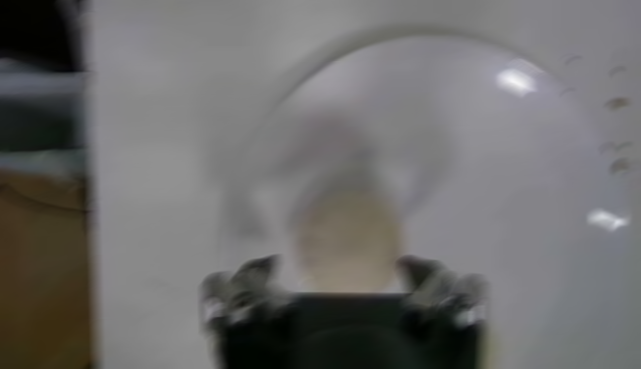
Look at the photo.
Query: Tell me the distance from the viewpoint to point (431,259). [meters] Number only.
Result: 0.273
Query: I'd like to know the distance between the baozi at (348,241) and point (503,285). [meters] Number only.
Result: 0.142
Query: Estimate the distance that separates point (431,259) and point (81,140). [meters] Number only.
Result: 0.799
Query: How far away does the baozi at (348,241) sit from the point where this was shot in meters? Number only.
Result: 0.260
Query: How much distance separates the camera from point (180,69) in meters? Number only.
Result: 0.255
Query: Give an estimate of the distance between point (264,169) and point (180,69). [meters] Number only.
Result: 0.105
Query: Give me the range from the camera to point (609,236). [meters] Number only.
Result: 0.287
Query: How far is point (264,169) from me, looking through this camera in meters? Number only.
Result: 0.243
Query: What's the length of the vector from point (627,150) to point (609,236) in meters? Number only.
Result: 0.080
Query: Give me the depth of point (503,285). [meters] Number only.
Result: 0.280
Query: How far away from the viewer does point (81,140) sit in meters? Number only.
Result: 0.730
